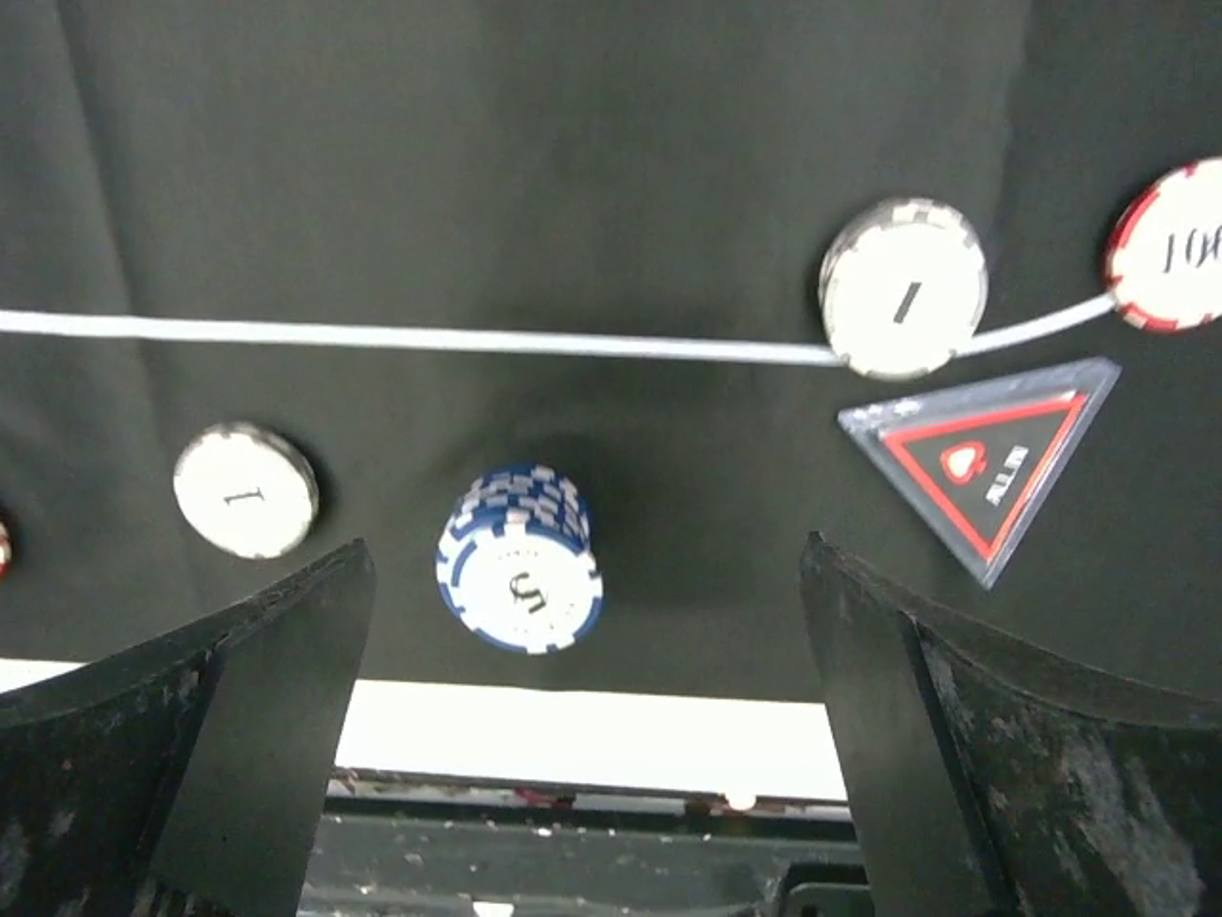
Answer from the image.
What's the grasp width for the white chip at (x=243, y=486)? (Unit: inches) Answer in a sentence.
Side to side, the width of the white chip at (x=243, y=486) is about 1.6 inches.
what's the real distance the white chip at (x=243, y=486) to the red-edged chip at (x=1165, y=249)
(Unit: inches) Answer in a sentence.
Taking depth into account, the white chip at (x=243, y=486) and the red-edged chip at (x=1165, y=249) are 10.0 inches apart.
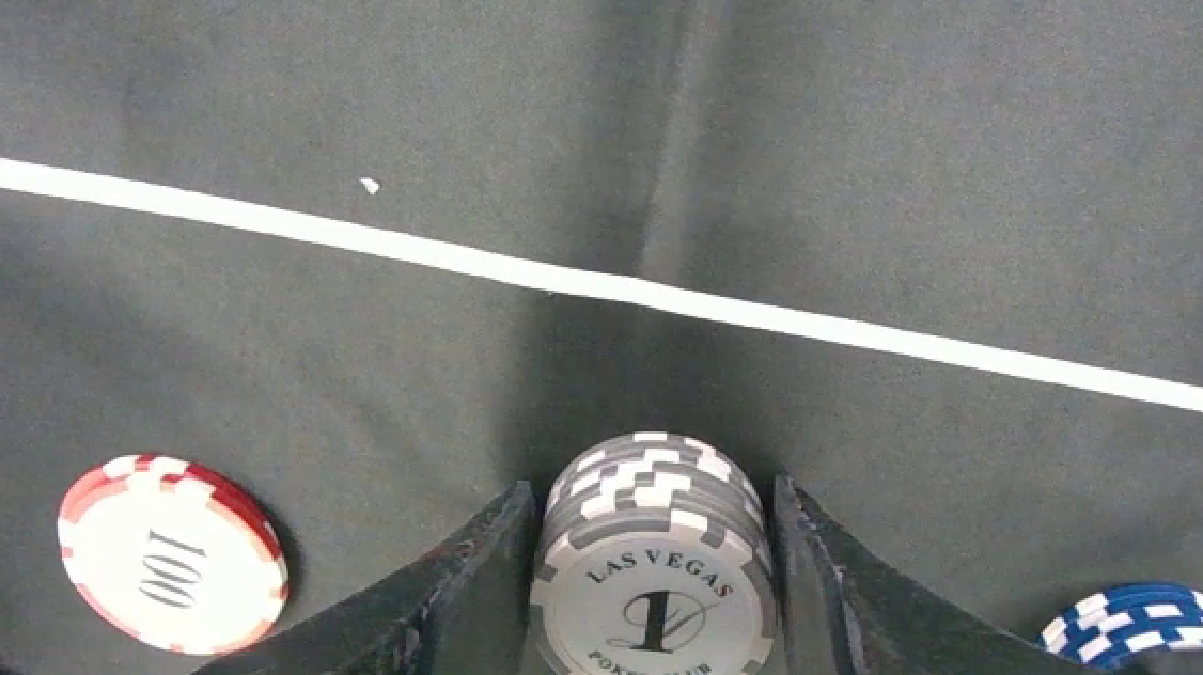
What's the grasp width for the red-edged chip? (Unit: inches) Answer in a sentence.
Side to side, the width of the red-edged chip is about 1.7 inches.
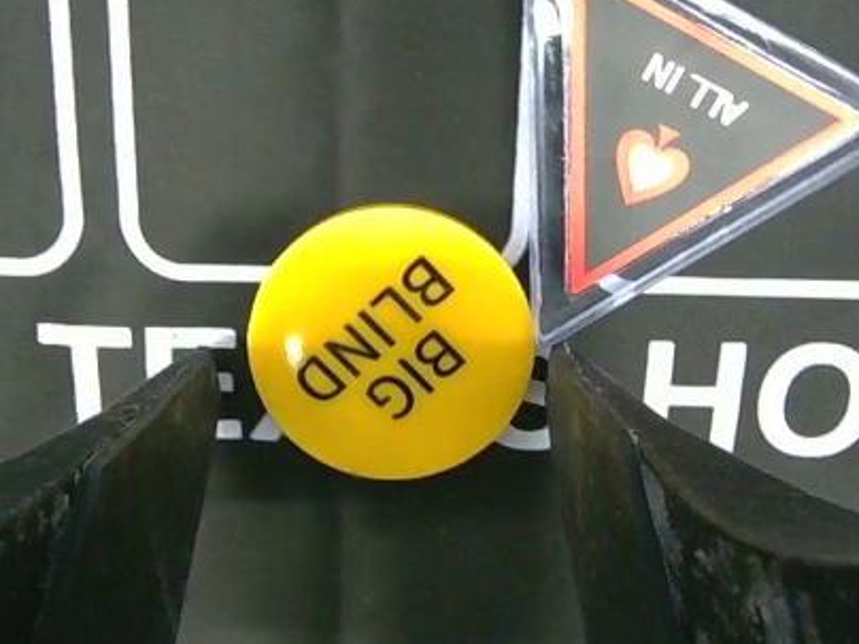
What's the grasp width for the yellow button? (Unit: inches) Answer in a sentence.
Side to side, the width of the yellow button is about 1.8 inches.
